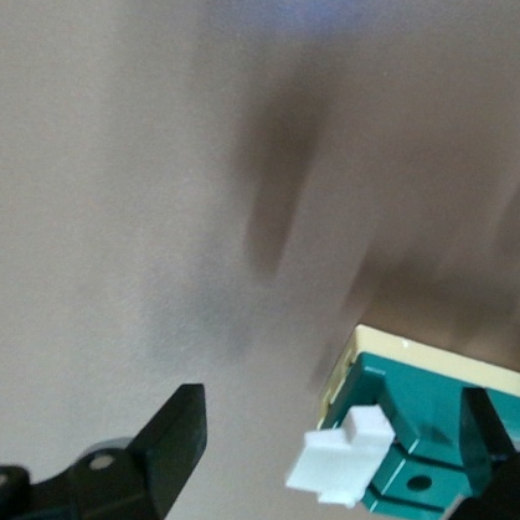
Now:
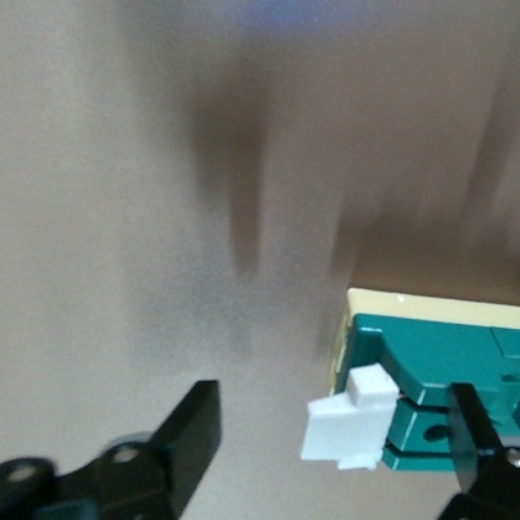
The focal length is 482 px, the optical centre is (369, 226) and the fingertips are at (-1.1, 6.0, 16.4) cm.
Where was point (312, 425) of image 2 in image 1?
[305, 455]
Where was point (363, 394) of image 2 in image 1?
[359, 433]
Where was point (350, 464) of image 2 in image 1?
[330, 499]
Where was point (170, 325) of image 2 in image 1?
[177, 327]
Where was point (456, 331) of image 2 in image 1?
[452, 386]
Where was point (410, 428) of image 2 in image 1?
[395, 474]
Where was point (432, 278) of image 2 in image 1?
[438, 329]
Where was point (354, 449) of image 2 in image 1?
[338, 485]
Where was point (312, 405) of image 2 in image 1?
[309, 435]
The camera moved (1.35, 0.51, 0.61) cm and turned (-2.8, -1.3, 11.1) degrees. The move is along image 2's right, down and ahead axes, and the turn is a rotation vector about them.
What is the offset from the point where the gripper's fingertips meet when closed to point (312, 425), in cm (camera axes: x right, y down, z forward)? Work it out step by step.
Same point in image 1: (305, 455)
Lens distortion: small
With the camera's turn undone = (305, 455) rotated by (2.8, 1.3, -11.1) degrees = (359, 433)
Shift in x = 359 − 312 = 47 px
Pixels from centre = 359 − 369 = -10 px
Depth = (focal length × move right − pixels from centre × move ahead) ÷ shift = (482 × 1.35 − (-10) × 0.61) ÷ 47 = (650.7 − (-6.1)) ÷ 47 = 656.8 ÷ 47 = 14.0 cm
Right of the camera = (x − centre x) × depth ÷ focal length = (312 − 369) × 14.0 ÷ 482 = -1.7 cm
Down from the camera = (y − centre y) × depth ÷ focal length = (425 − 226) × 14.0 ÷ 482 = 5.8 cm
From the fingertips = (right, down, depth) − fingertips = (-1.7, 5.8, 14.0) − (-1.1, 6.0, 16.4) = (-0.6, -0.2, -2.4) cm
Would the fingertips close on that exact spot? yes
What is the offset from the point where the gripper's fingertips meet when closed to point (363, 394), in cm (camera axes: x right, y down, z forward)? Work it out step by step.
Same point in image 1: (359, 433)
Lens distortion: small
With the camera's turn undone = (359, 433) rotated by (2.8, 1.3, -11.1) degrees = (407, 403)
Shift in x = 407 − 363 = 44 px
Pixels from centre = 407 − 369 = 38 px
Depth = (focal length × move right − pixels from centre × move ahead) ÷ shift = (482 × 1.35 − 38 × 0.61) ÷ 44 = (650.7 − 23.18) ÷ 44 = 627.52 ÷ 44 = 14.3 cm
Right of the camera = (x − centre x) × depth ÷ focal length = (363 − 369) × 14.3 ÷ 482 = -0.2 cm
Down from the camera = (y − centre y) × depth ÷ focal length = (394 − 226) × 14.3 ÷ 482 = 5.0 cm
From the fingertips = (right, down, depth) − fingertips = (-0.2, 5.0, 14.3) − (-1.1, 6.0, 16.4) = (0.9, -1.0, -2.1) cm
Would the fingertips close on that exact spot? maybe
